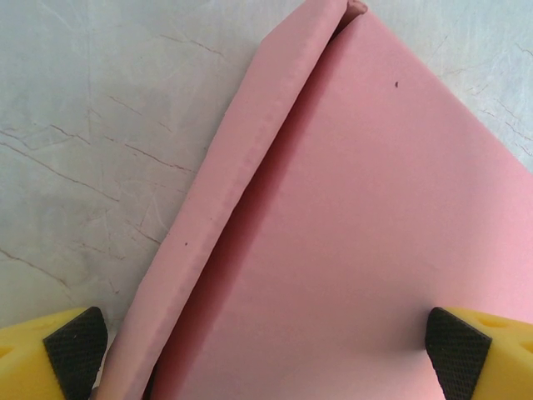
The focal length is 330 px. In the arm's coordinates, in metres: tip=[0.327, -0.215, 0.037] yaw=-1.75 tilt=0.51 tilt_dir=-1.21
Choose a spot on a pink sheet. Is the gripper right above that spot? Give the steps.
Pink sheet: pixel (358, 234)
Going straight down, the gripper lands at: (264, 324)
Gap right in the picture ≈ 0.019 m
Gap up in the picture ≈ 0.028 m
Picture right, in the arm's axes = (cos(yaw), sin(yaw)) = (cos(-1.75), sin(-1.75)) = (-0.178, -0.984)
Picture up, in the arm's axes = (-sin(yaw), cos(yaw)) = (0.984, -0.178)
Move = gap right · picture right + gap up · picture up = 0.019 · (-0.178, -0.984) + 0.028 · (0.984, -0.178) = (0.024, -0.024) m
Goal = tip + move = (0.327, -0.215) + (0.024, -0.024) = (0.351, -0.239) m
Length of the move = √(0.024² + (-0.024)²) = 0.034 m
Lined up (within 0.02 m)? 0.034 ≥ 0.02, so no
